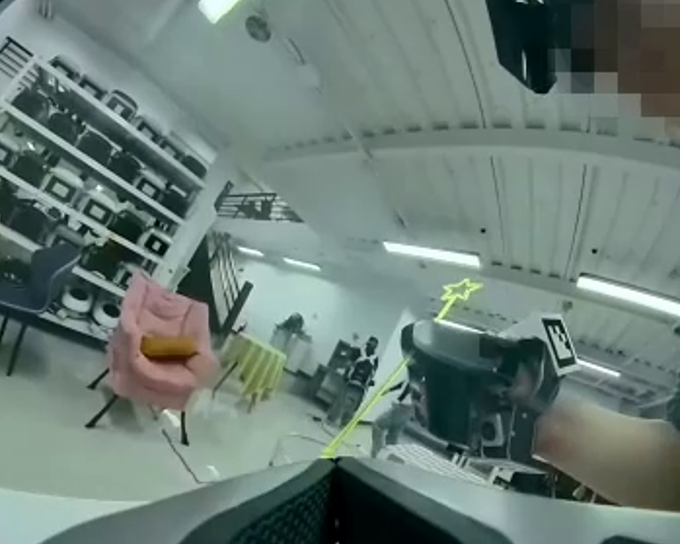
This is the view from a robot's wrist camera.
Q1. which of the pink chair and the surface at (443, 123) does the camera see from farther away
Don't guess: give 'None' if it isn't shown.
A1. The surface at (443, 123).

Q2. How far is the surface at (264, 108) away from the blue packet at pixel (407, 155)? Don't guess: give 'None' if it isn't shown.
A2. None

